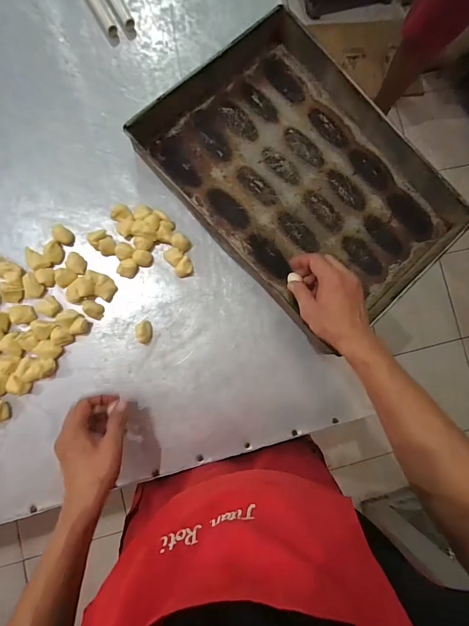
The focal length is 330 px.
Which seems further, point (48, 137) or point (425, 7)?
point (425, 7)

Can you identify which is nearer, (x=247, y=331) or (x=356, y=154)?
(x=247, y=331)

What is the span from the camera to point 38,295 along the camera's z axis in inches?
21.14

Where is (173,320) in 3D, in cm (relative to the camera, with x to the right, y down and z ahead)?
(-10.4, 1.4, 56.5)

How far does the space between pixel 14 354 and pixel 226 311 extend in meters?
0.341

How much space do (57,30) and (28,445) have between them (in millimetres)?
720

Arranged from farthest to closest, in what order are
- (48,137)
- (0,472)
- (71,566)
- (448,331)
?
(448,331)
(48,137)
(0,472)
(71,566)

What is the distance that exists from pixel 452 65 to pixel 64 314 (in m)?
2.016

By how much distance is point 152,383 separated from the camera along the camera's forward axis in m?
0.550

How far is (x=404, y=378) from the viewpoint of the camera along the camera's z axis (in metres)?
0.399

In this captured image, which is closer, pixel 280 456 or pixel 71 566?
pixel 71 566

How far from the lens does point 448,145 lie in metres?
1.588

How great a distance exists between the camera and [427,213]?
0.610 metres

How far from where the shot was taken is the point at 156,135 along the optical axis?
588 mm

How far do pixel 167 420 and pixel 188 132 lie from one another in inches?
19.71

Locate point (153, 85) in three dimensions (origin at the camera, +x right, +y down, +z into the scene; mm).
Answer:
(-147, -410, 610)

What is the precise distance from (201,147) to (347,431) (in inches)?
49.38

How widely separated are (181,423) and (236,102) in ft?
1.885

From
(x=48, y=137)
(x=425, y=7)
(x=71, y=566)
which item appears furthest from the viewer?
(x=425, y=7)

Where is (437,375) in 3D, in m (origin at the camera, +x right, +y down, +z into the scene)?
(0.909, 0.279, 1.470)

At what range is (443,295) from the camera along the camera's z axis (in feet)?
4.738

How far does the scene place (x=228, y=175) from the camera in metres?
0.597

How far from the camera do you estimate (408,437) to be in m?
0.388
